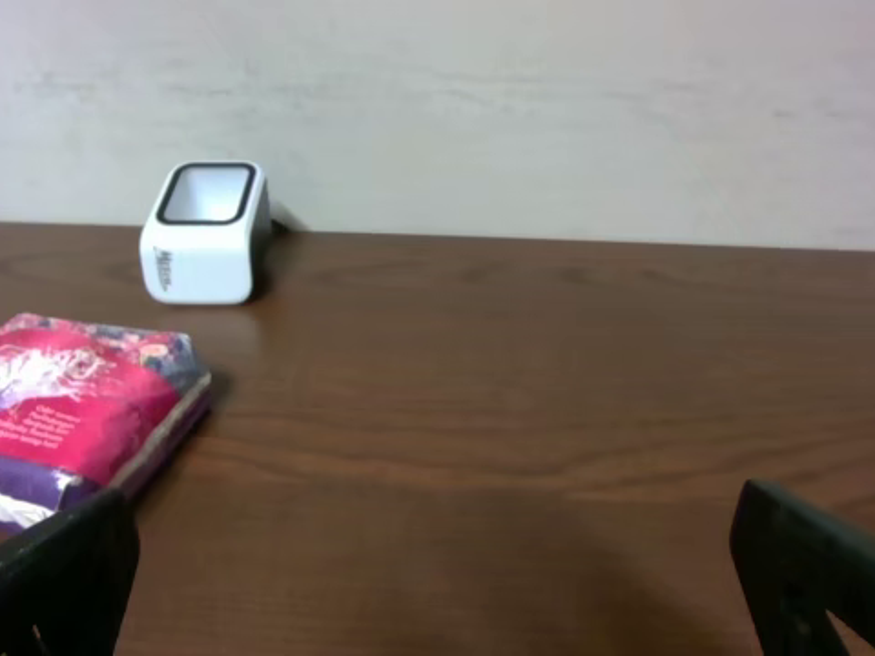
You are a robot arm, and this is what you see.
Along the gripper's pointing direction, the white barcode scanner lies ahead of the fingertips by 38.5 cm.
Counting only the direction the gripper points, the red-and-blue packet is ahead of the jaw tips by 16.4 cm.
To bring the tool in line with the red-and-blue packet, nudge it left.
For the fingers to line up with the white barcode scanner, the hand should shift 17.3 cm left.
